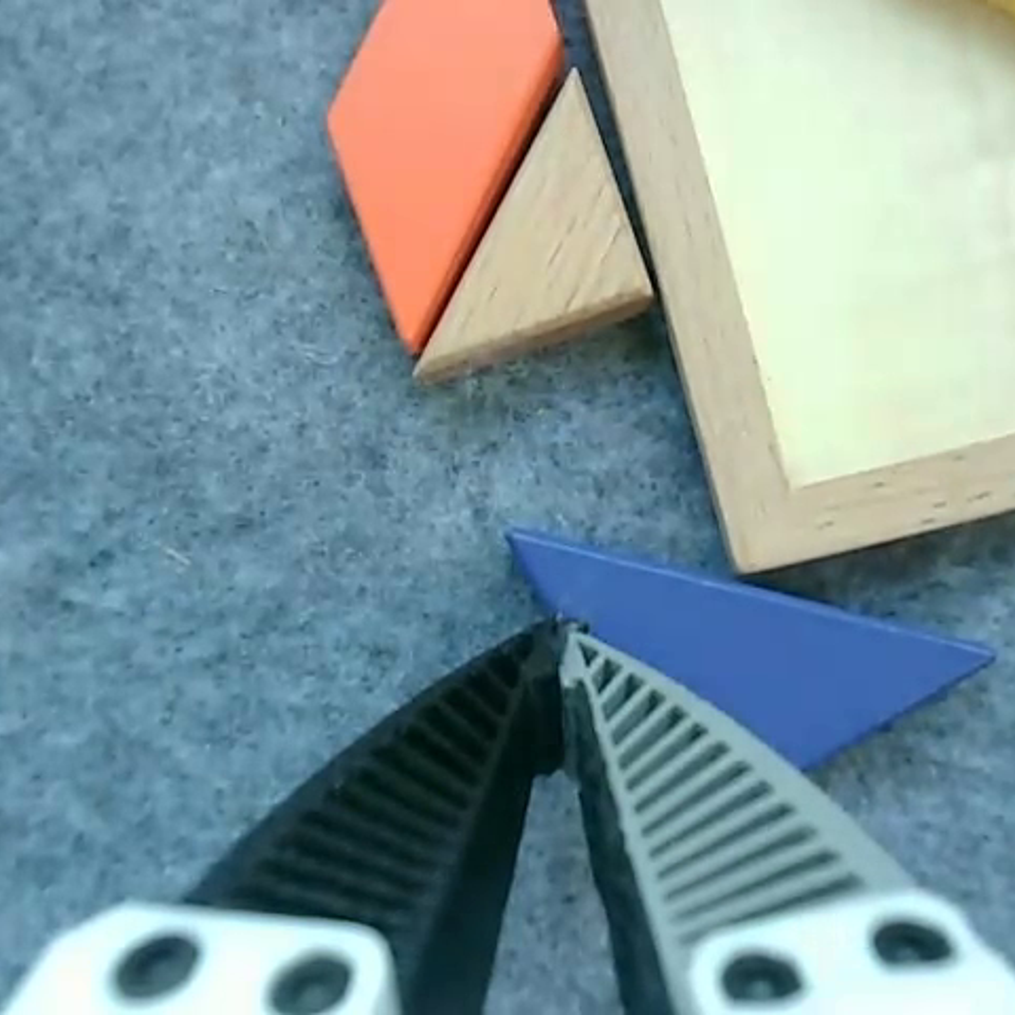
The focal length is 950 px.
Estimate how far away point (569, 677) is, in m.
0.12
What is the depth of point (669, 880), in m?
0.08
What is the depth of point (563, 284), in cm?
12.7
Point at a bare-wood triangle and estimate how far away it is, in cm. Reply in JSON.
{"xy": [546, 242], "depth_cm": 12.8}
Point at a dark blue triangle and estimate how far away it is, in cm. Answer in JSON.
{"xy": [770, 656], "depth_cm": 12.1}
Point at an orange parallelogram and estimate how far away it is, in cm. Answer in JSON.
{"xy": [438, 149], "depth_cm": 12.9}
